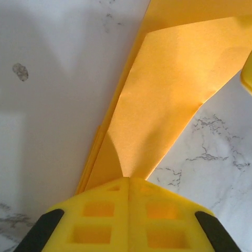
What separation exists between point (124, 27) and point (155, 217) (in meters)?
0.072

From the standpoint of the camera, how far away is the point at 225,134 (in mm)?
138

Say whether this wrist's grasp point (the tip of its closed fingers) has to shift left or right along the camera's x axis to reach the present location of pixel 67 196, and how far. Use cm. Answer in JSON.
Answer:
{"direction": "left", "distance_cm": 2.4}

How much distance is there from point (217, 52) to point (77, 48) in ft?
0.233

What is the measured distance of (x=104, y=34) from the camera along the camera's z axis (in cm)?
7.6

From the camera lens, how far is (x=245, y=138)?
0.512 ft

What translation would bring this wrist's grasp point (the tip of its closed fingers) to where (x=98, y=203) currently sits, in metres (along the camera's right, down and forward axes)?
(-0.011, -0.003, -0.025)

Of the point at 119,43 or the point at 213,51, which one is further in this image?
the point at 213,51

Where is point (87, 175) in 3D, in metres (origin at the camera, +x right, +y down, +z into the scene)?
(-0.015, 0.019, 0.081)

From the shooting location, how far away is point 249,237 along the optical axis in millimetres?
195

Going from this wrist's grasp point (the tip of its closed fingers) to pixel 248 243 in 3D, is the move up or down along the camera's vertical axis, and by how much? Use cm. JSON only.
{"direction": "down", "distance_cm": 8.4}

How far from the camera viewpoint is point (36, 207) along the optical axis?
0.235ft

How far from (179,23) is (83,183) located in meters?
0.080

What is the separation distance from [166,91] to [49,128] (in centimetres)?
5.4

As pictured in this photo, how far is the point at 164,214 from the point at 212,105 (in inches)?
3.05

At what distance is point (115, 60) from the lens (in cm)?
8.0

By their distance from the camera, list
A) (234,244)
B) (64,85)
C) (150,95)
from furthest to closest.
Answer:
(150,95)
(64,85)
(234,244)

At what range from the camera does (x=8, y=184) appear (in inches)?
2.57

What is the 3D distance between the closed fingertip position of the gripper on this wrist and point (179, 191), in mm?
39

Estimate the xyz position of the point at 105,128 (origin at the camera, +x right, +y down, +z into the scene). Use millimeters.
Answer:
(-8, 1, 83)

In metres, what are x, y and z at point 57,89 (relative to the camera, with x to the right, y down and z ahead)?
(-0.023, -0.012, 0.069)

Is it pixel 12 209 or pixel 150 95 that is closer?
pixel 12 209

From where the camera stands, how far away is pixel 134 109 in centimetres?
8.8

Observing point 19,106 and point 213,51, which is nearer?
point 19,106

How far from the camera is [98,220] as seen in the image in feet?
0.193

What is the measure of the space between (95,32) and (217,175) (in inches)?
4.73

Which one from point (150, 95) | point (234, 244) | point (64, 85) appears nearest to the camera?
point (234, 244)
